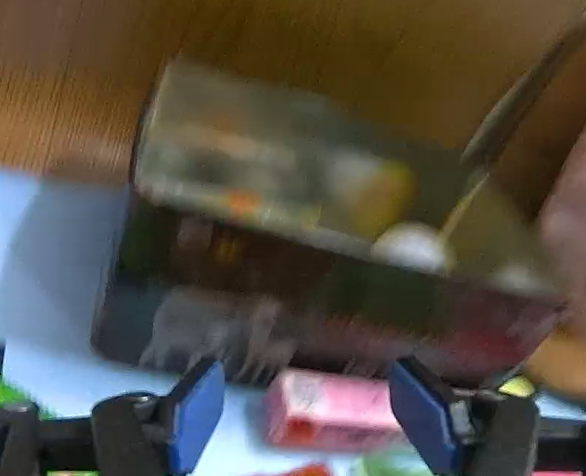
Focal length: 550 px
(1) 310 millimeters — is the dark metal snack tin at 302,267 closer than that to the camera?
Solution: Yes
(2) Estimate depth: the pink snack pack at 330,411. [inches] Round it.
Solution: 8
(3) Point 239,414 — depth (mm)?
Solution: 216
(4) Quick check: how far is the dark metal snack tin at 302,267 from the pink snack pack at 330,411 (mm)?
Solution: 60
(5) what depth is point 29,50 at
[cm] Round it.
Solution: 26
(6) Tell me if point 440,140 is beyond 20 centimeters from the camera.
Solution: Yes
